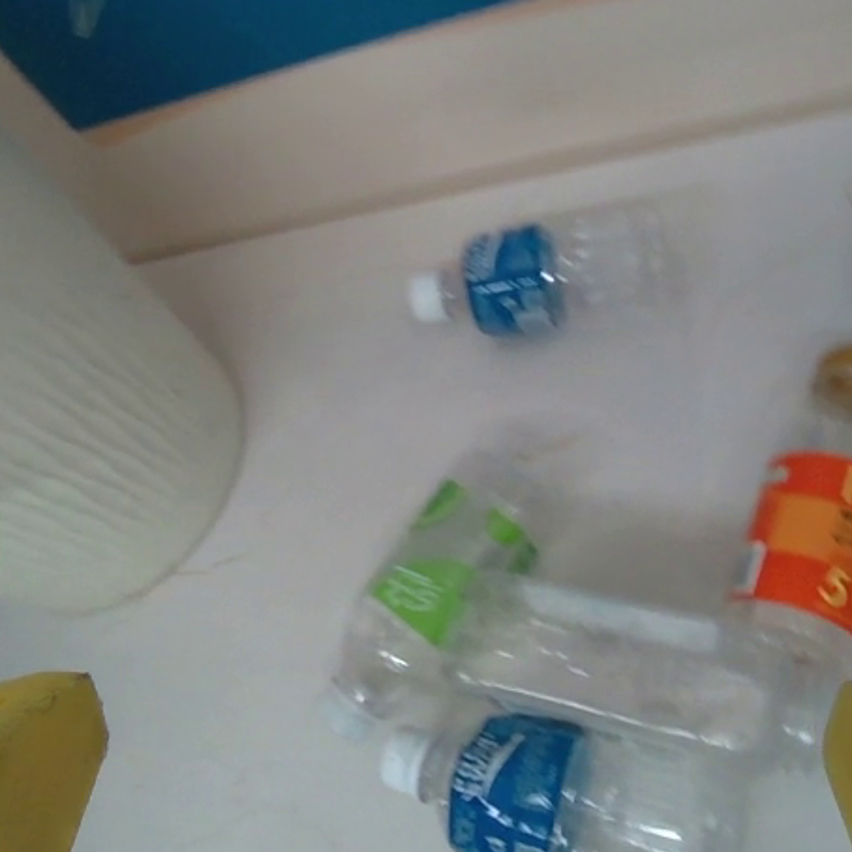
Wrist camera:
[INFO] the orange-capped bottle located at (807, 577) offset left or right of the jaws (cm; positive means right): 14
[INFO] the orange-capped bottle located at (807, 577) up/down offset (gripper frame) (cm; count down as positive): 11
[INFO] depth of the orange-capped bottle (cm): 31
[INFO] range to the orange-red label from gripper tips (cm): 27
